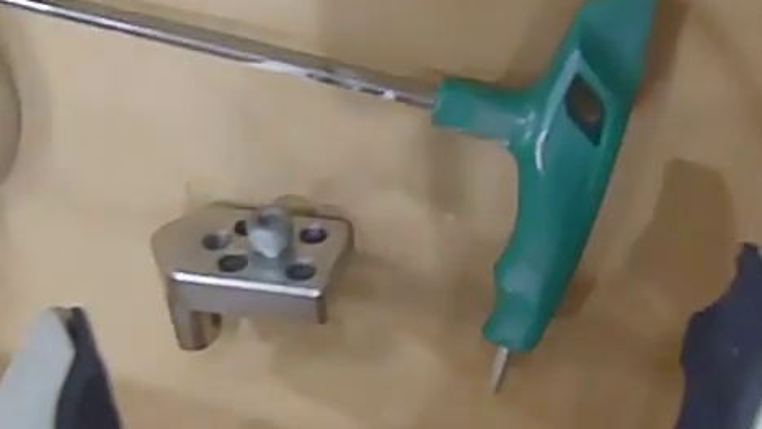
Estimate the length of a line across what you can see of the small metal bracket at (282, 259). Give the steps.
Real size ≈ 4.1 cm
Edge pixels: (165, 285), (351, 244)
Size in the image = √((351 - 165)² + (285 - 244)²) = 190 px
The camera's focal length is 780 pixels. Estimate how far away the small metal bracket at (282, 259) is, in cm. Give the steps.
Distance from the camera = focal length · real size / size in the image = 780 · 4.1 / 190 = 16.8 cm
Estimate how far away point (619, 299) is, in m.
0.184
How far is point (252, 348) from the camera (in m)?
0.203
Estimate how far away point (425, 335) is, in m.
0.194
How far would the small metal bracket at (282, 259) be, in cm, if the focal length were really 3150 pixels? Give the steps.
Distance from the camera = focal length · real size / size in the image = 3150 · 4.1 / 190 = 68.0 cm
